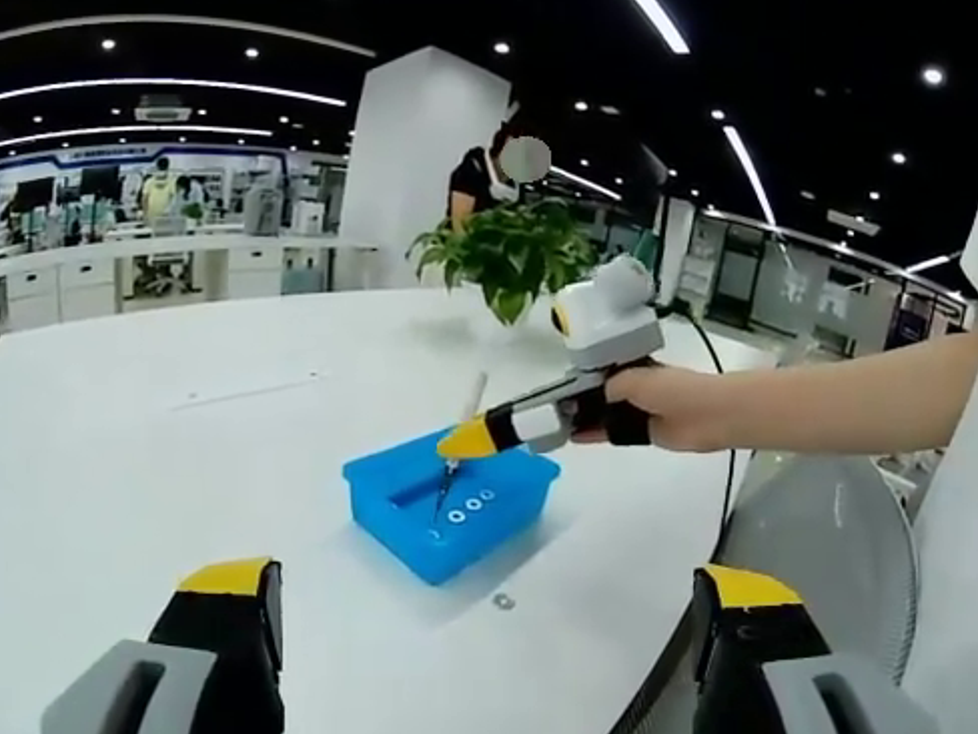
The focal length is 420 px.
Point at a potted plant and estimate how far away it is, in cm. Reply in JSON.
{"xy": [520, 253], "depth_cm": 80.5}
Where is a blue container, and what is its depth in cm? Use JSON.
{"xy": [479, 526], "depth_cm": 30.6}
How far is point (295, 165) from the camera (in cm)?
473.2
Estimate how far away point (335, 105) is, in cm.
436.4
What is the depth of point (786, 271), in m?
4.772
